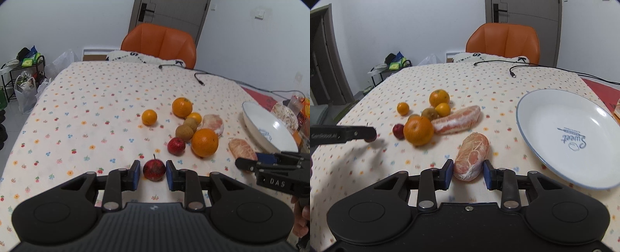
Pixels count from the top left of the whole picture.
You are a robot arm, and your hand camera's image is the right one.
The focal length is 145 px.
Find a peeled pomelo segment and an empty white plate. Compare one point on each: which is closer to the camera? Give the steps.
Peeled pomelo segment: pixel (472, 155), depth: about 13.6 cm
Empty white plate: pixel (552, 108), depth: about 23.0 cm
Comparison: 13.6 < 23.0
Answer: peeled pomelo segment
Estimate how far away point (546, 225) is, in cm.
3.9
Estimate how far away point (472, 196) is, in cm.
14.3
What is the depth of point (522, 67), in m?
0.449
